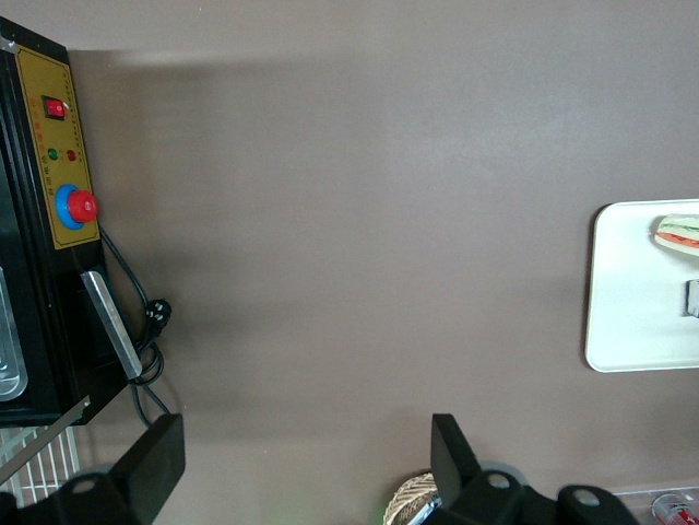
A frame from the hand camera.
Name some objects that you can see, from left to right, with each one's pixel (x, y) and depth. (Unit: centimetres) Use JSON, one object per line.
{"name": "white wire rack", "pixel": [58, 461], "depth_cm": 64.1}
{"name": "wicker basket", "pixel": [415, 499], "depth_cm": 64.5}
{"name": "white tray", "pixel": [638, 319], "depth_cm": 62.0}

